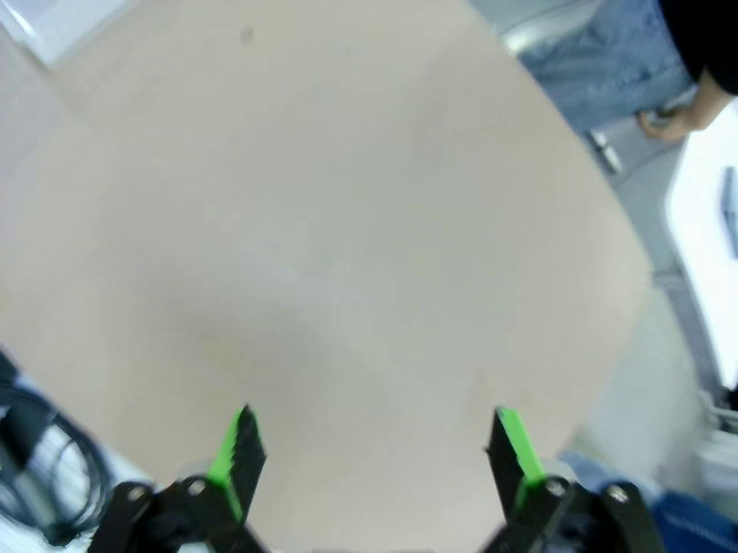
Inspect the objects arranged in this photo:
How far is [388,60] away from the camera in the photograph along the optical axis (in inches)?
14.56

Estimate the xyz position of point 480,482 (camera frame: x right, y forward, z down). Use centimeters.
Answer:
(12.5, 43.7, 21.5)

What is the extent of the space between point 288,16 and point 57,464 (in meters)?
0.572

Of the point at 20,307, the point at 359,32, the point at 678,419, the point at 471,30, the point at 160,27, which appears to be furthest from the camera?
the point at 678,419

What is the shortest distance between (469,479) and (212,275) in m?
0.343

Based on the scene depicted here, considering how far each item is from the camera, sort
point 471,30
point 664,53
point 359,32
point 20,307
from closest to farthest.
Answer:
point 20,307 → point 359,32 → point 471,30 → point 664,53

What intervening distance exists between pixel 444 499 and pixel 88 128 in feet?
1.657

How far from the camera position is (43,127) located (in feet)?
0.851

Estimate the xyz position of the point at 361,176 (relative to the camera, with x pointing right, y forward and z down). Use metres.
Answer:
(-0.009, 0.366, -0.105)

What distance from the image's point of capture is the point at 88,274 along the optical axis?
0.933 ft

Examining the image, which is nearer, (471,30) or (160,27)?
(160,27)

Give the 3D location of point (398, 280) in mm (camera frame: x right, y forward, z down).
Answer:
(25, 384, -12)

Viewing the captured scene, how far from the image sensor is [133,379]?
0.989 feet

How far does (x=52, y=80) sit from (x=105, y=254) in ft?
0.574

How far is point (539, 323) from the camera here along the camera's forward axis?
0.452 m

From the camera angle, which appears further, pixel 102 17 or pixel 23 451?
pixel 23 451

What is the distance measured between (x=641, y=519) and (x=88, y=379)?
365 mm

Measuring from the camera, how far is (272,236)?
0.340 meters

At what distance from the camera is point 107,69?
0.277 m

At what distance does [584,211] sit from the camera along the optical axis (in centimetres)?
47.3

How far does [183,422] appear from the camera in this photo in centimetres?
31.8

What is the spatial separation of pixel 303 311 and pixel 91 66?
0.298 m

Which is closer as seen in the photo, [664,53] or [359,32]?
[359,32]
